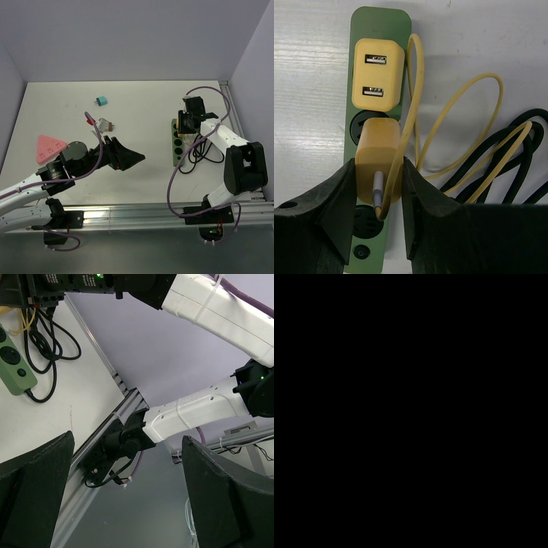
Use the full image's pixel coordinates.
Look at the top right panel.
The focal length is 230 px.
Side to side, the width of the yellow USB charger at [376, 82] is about 3 cm.
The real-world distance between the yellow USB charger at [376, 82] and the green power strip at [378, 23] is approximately 6 cm.
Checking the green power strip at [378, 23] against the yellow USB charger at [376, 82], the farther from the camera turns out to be the green power strip.
